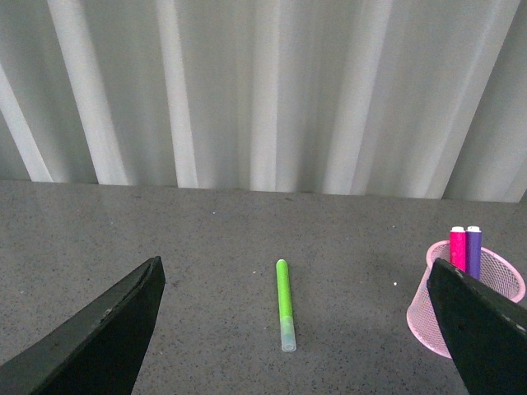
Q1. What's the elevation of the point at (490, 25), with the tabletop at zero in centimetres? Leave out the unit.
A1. 31.2

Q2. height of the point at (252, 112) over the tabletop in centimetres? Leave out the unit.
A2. 15.7

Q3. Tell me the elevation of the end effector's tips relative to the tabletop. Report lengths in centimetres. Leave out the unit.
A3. 25.7

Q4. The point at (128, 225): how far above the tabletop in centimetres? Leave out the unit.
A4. 0.0

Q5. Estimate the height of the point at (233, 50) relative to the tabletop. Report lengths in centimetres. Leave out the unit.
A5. 25.6

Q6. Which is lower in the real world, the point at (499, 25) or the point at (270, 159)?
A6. point at (270, 159)

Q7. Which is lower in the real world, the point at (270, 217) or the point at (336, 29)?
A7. point at (270, 217)

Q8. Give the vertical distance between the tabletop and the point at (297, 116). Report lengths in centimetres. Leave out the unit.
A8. 15.5

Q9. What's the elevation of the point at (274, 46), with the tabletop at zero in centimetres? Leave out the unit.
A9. 26.9

